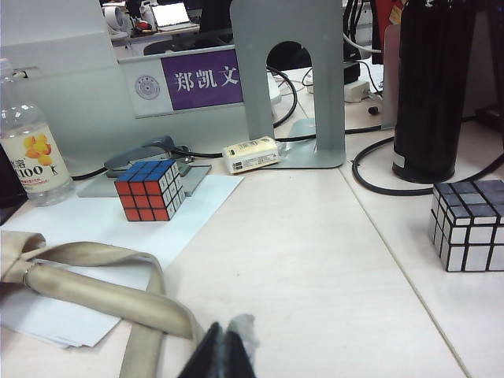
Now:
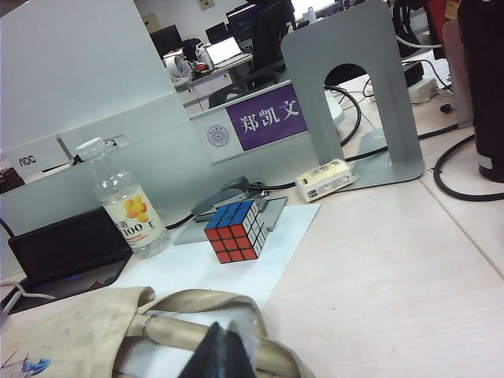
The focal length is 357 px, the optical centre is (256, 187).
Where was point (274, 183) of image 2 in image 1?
[200, 150]
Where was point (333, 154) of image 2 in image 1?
[264, 132]
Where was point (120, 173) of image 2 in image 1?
[25, 105]
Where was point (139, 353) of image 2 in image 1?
[16, 303]
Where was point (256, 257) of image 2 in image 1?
[168, 219]
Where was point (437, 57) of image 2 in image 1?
[374, 62]
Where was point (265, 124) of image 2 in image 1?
[201, 86]
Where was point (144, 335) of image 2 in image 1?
[24, 283]
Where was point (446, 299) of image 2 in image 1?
[344, 276]
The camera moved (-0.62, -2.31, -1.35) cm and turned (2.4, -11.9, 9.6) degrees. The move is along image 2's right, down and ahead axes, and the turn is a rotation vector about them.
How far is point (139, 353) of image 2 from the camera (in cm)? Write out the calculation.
In image 1: (16, 303)
Lens distortion: small
With the camera's turn undone = (16, 303) rotated by (-2.4, 11.9, -9.6) degrees = (130, 337)
Shift in y = 337 − 353 = -16 px
Pixels from centre = 337 − 187 = 150 px
Depth = (focal length × move down − pixels from centre × move ahead) / shift = (357 × (-2.31) − 150 × (-1.35)) / (-16) = (-824.67 − (-202.5)) / (-16) = -622.17 / (-16) = 38.9 cm
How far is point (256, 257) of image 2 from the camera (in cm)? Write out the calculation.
In image 1: (168, 219)
Lens distortion: small
With the camera's turn undone = (168, 219) rotated by (-2.4, 11.9, -9.6) degrees = (251, 241)
Shift in y = 241 − 257 = -16 px
Pixels from centre = 241 − 187 = 54 px
Depth = (focal length × move down − pixels from centre × move ahead) / shift = (357 × (-2.31) − 54 × (-1.35)) / (-16) = (-824.67 − (-72.9)) / (-16) = -751.77 / (-16) = 47.0 cm
